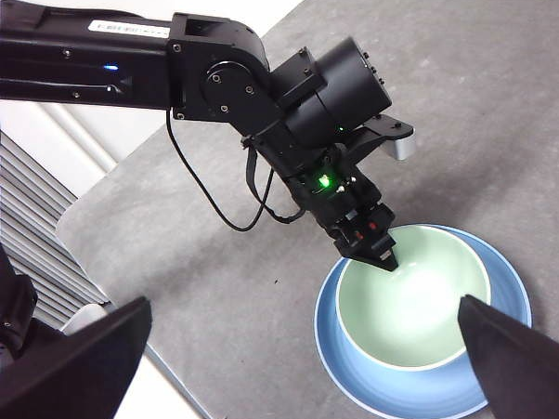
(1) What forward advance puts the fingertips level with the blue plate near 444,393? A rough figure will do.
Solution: Looking down the gripper's axis, the fingertips are behind the blue plate near 444,393 by 18 cm.
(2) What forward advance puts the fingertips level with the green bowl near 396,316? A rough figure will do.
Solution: Looking down the gripper's axis, the fingertips are behind the green bowl near 396,316 by 24 cm.
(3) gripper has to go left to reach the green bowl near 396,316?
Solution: No
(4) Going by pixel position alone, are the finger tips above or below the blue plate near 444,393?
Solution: In the photo, the finger tips are above the blue plate near 444,393.
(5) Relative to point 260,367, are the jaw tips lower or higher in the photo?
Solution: The jaw tips are higher in the photo.
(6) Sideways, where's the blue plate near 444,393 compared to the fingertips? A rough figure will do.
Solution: For the fingers to line up with the blue plate near 444,393, the hand should shift 12 cm to the right.
